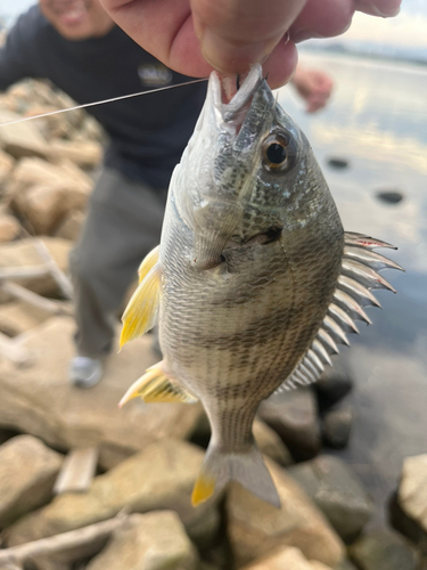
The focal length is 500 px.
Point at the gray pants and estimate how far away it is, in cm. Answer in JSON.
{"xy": [112, 255], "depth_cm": 203.5}
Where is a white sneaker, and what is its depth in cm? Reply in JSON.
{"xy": [84, 372], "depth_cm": 216.8}
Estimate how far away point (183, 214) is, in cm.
100.1
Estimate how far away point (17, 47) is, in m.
2.026
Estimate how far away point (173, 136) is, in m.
1.989
